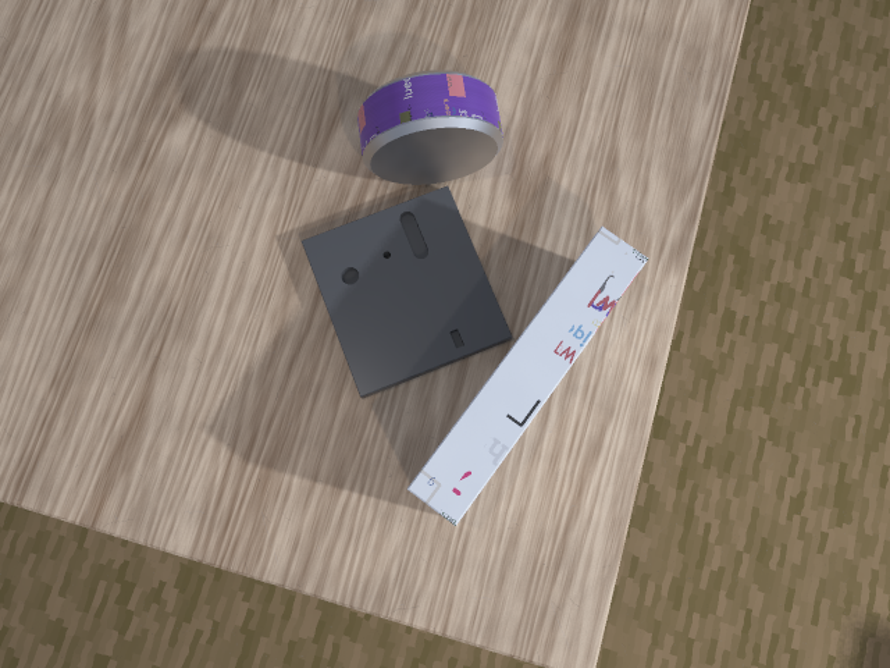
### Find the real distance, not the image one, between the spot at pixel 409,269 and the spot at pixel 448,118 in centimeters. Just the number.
10.0

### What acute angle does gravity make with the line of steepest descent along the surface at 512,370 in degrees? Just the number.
90

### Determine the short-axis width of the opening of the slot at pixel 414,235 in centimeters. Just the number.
1.0

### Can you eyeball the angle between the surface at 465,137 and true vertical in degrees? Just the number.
0

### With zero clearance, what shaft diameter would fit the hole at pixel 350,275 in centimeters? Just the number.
1.1

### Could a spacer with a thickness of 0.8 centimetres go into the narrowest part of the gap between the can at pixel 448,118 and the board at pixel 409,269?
nope

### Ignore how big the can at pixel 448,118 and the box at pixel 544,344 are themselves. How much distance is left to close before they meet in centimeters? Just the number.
7.9

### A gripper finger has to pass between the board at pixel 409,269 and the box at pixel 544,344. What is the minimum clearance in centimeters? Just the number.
0.5

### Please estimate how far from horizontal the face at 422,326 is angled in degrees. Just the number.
0

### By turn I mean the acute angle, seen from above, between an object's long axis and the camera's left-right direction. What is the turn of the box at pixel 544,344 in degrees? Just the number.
53

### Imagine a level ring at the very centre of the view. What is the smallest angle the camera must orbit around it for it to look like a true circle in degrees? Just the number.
11

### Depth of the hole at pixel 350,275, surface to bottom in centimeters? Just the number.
0.7

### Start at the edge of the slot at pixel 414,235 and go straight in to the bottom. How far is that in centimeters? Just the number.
0.6

